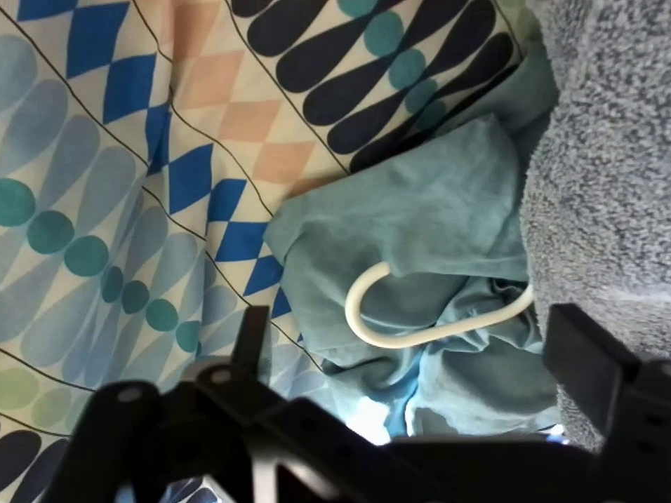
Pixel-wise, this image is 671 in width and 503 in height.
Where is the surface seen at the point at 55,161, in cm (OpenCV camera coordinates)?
(-11.2, -3.6, 20.1)

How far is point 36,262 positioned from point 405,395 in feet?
0.747

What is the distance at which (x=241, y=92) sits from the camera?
0.722 ft

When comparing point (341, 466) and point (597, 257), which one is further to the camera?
point (597, 257)

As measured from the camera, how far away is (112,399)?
0.336 feet

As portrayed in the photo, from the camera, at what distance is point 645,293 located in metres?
0.192

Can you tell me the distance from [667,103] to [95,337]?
0.240 metres

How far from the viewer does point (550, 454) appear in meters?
0.093

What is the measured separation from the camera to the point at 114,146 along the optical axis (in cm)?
21.8

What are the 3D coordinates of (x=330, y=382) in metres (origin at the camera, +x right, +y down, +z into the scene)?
(-0.003, 0.086, 0.337)

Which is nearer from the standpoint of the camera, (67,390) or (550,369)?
(550,369)

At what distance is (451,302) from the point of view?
29.8cm

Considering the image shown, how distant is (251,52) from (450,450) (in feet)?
0.576

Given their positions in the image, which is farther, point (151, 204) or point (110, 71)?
point (151, 204)

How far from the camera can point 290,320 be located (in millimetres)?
303

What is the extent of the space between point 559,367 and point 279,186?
14.8 cm

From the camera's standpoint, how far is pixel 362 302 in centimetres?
28.7

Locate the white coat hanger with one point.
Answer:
[423, 336]

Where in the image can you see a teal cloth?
(444, 196)
